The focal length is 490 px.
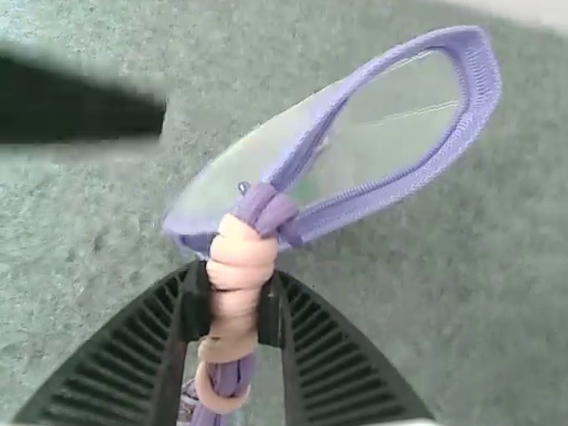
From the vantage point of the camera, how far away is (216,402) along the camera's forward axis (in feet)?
0.439

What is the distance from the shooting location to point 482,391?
0.301 meters

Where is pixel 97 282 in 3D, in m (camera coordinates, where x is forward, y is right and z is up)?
(0.345, -0.130, -0.048)

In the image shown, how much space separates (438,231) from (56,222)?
0.278 metres

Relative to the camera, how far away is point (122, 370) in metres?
0.092

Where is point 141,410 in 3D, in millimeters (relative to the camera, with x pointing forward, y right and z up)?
(84, -24, -33)

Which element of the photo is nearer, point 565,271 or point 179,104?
point 565,271

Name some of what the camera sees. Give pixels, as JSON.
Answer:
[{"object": "pouch", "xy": [348, 144]}]

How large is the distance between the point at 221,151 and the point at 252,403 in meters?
0.187

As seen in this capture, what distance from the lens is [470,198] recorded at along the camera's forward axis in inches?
14.11

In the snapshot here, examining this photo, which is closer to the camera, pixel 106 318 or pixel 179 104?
pixel 106 318

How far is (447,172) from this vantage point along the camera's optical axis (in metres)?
0.369

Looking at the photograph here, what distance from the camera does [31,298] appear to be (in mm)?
342

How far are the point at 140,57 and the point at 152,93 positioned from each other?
0.045 meters

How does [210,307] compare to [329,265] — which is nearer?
[210,307]

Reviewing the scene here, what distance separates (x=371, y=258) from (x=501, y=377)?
10.4cm

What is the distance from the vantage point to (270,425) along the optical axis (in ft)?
0.977

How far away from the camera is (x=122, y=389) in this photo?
88 mm
